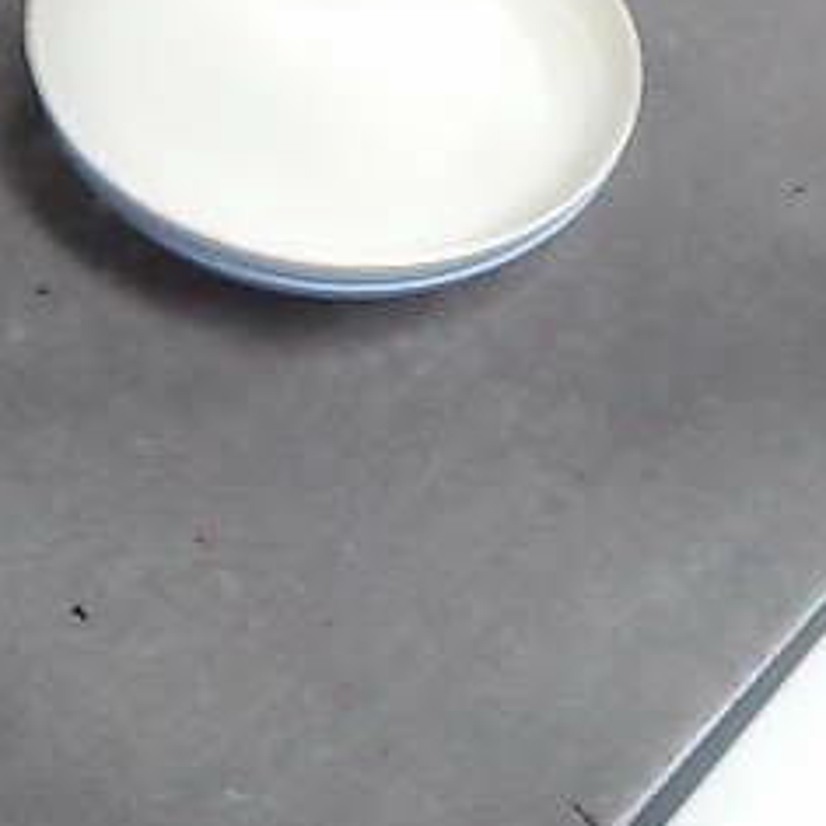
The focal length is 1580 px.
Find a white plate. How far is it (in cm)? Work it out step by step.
Pixel: (281, 57)
Edge pixels: (33, 66), (638, 66)
Span in the image = 638 - 33 = 605 px
True span ≈ 21.5 cm
Depth = focal length * true span / span in the image = 1580 * 21.5 / 605 = 56.1 cm
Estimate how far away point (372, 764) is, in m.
0.457
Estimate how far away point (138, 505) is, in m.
0.497
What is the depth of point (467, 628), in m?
0.487
